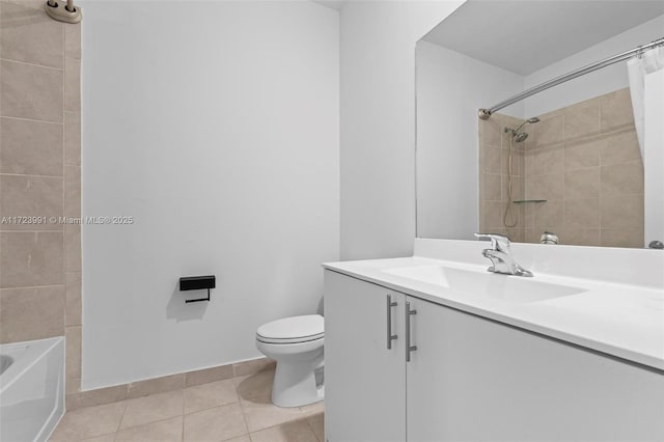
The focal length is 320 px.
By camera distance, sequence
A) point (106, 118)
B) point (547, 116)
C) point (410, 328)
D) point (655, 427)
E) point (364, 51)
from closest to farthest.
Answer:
point (655, 427) → point (410, 328) → point (547, 116) → point (106, 118) → point (364, 51)

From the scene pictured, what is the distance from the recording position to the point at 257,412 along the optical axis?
1628 millimetres

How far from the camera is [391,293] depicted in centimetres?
92

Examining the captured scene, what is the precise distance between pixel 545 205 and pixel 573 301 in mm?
485

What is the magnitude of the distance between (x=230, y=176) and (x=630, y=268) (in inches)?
74.6

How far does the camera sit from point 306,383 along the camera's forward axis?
5.65ft

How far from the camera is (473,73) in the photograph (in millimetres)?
1347

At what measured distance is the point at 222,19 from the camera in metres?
1.98

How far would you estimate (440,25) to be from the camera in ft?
4.81

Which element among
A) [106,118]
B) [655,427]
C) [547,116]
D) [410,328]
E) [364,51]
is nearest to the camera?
[655,427]

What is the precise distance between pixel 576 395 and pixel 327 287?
0.88 m

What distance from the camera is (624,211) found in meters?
0.88

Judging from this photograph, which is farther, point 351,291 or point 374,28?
point 374,28

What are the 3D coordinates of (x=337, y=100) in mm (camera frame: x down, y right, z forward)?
(-910, 43, 2371)

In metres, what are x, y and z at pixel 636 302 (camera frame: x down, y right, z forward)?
(0.18, 0.67, 0.69)

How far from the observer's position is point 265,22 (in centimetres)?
210

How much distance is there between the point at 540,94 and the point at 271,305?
71.7 inches

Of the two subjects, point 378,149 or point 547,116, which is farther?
point 378,149

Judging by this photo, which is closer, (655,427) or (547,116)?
(655,427)

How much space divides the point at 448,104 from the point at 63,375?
2.36m

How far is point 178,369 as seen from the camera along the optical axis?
6.14 feet

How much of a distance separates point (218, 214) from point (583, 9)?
1.90 m

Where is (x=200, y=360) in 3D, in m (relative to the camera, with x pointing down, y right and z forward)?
(0.85, -0.80, 1.93)
